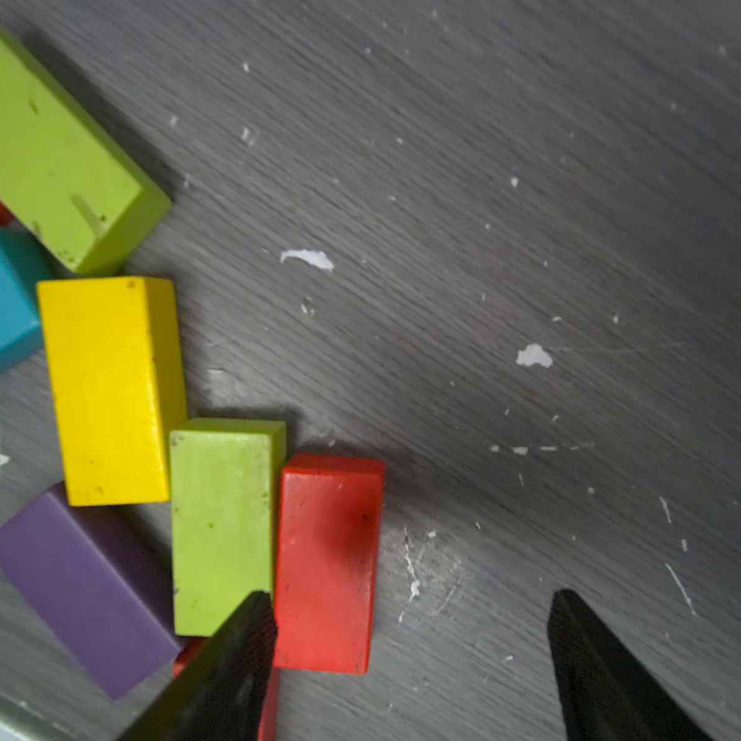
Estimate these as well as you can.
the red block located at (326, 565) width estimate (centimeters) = 2.9
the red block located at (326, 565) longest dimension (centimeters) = 6.2
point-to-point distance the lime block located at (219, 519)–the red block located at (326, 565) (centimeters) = 3.3
